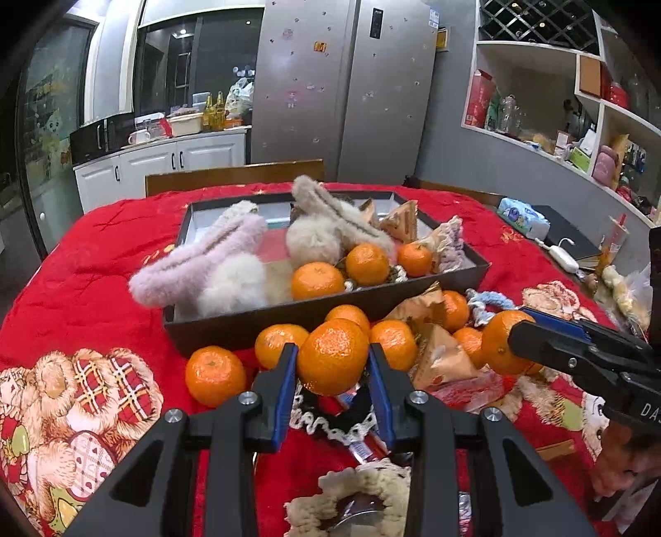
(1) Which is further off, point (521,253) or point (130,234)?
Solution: point (521,253)
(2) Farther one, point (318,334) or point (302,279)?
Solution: point (302,279)
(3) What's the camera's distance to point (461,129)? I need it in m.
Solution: 0.953 meters
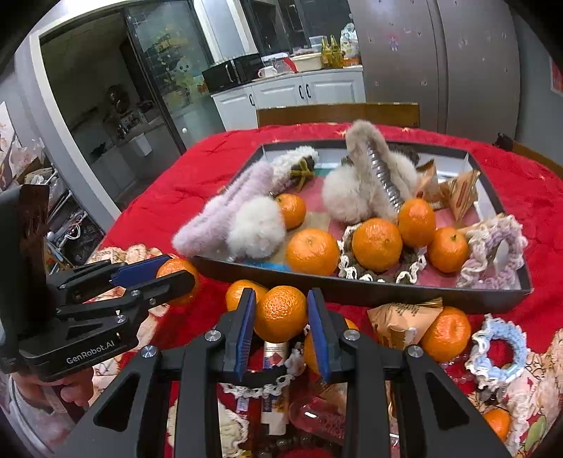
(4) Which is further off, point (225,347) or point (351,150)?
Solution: point (351,150)
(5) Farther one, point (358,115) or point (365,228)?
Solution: point (358,115)
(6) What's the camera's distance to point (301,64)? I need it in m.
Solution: 1.219 meters
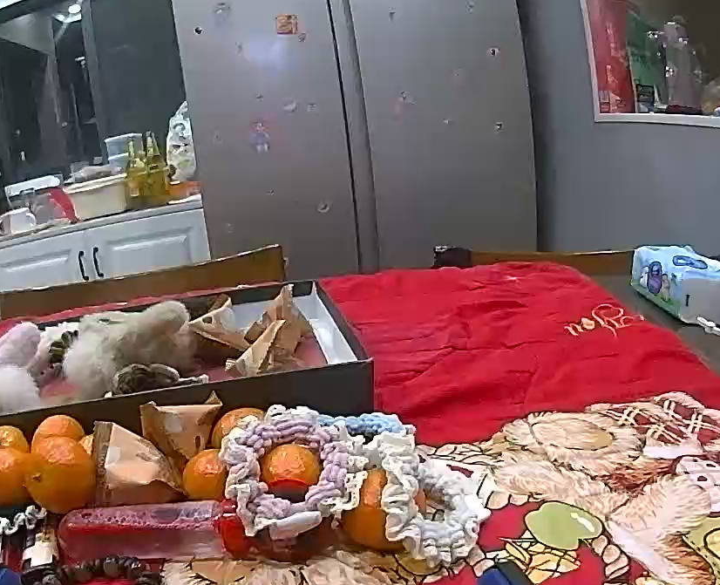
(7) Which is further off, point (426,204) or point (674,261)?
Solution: point (426,204)
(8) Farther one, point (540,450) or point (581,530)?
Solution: point (540,450)
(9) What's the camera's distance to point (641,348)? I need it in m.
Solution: 0.415 meters
